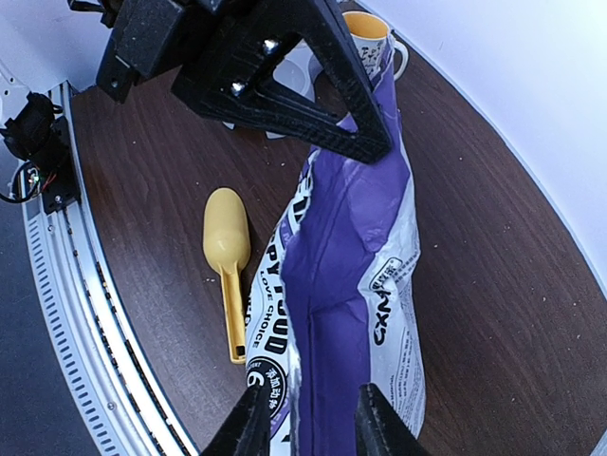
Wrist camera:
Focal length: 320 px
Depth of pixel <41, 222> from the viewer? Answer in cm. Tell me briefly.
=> The distance between the lens and pixel <41, 222> is 38.4 cm.
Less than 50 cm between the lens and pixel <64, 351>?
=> Yes
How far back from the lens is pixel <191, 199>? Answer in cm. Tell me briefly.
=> The distance between the lens and pixel <191, 199> is 42.9 cm.
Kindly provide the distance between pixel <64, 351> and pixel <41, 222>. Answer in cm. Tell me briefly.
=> The actual distance between pixel <64, 351> and pixel <41, 222> is close to 20.6 cm.
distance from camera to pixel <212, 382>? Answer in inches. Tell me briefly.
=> Measured from the camera, pixel <212, 382> is 13.5 in away.
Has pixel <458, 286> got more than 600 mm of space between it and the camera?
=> No
